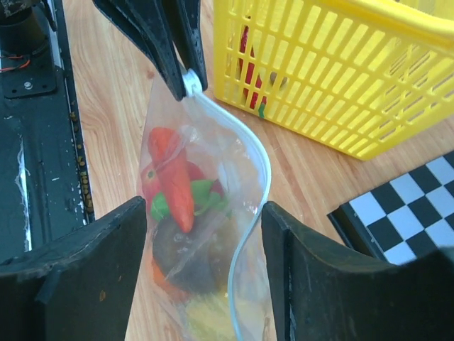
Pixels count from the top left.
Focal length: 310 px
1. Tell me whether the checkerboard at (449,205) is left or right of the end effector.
right
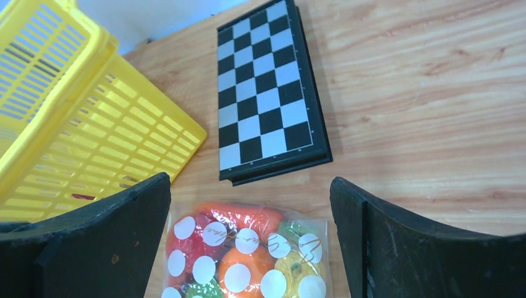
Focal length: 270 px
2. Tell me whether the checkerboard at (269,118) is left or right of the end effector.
right
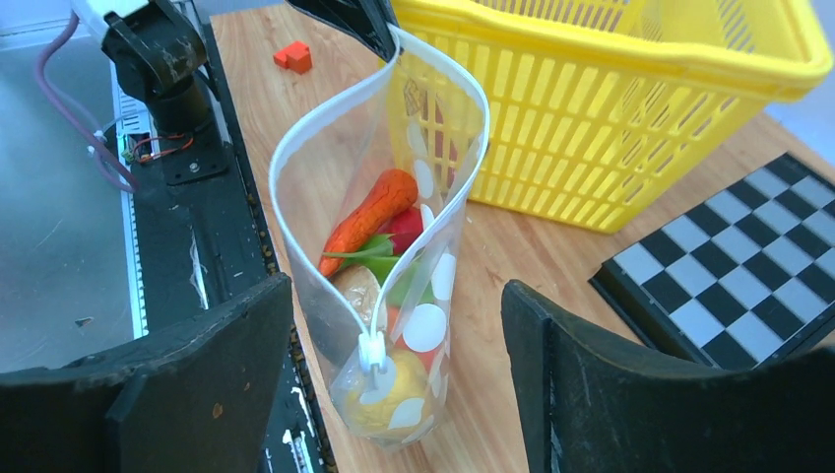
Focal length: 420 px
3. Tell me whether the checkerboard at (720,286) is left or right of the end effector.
right
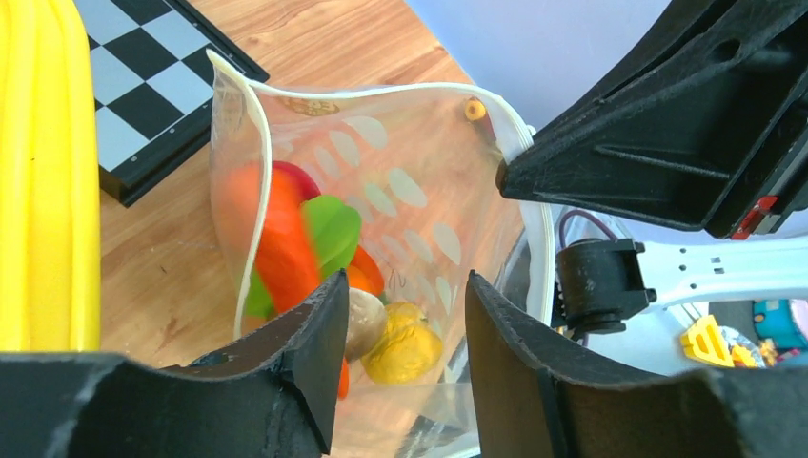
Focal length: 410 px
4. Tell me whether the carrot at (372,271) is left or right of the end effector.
left
